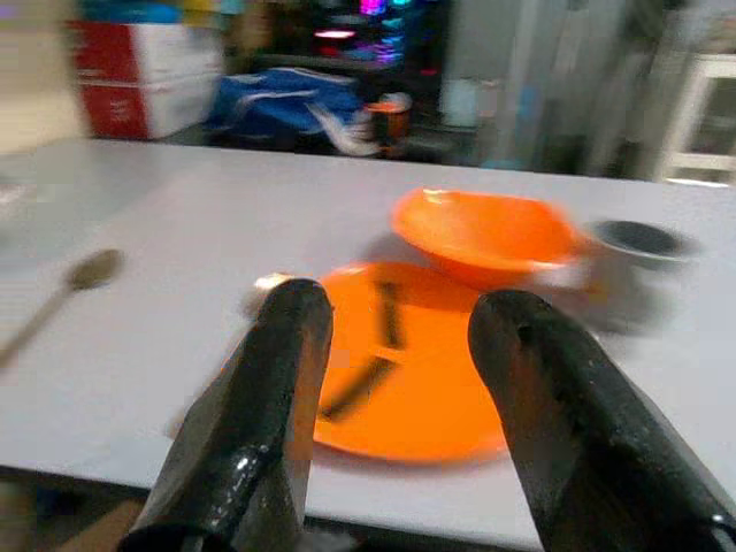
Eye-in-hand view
<question>What's the depth of the spoon at (63,288) in this frame? Reply in plain English.</question>
<answer>The spoon at (63,288) lies at roughly 43.0cm from the camera.</answer>
<question>What's the depth of point (349,277) in this frame? Reply in plain English.</question>
<answer>Point (349,277) lies at roughly 43.2cm from the camera.</answer>
<question>What's the depth of point (132,93) in this frame? Reply in plain English.</question>
<answer>Point (132,93) lies at roughly 89.8cm from the camera.</answer>
<question>What's the depth of point (403,375) in this frame? Reply in plain English.</question>
<answer>Point (403,375) lies at roughly 32.9cm from the camera.</answer>
